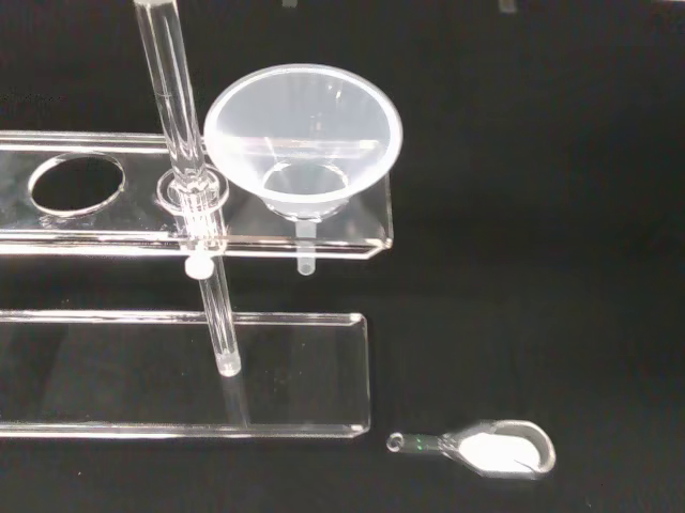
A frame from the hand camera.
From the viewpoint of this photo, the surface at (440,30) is 771 mm away.
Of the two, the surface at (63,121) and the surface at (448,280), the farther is the surface at (63,121).
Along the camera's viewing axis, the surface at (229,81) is 689 mm out.
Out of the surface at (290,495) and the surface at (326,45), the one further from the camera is the surface at (326,45).
